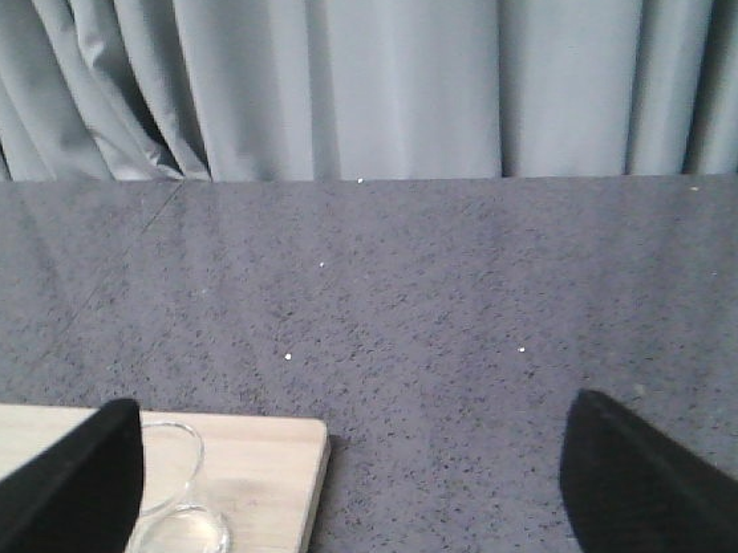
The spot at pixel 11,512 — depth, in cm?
7.8
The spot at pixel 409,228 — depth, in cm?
56.2
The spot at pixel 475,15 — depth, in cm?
54.8
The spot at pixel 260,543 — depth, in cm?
30.3
